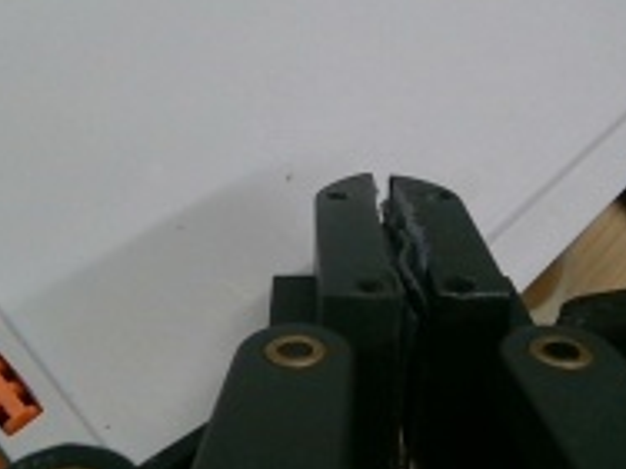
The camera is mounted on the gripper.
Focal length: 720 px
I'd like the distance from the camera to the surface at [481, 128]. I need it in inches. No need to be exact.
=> about 5 in
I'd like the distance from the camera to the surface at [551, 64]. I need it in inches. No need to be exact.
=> about 6 in
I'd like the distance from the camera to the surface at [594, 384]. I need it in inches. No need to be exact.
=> about 3 in
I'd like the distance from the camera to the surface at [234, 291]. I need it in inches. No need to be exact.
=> about 4 in
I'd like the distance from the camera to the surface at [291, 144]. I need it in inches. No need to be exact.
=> about 5 in
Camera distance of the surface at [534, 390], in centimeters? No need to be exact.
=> about 7 cm
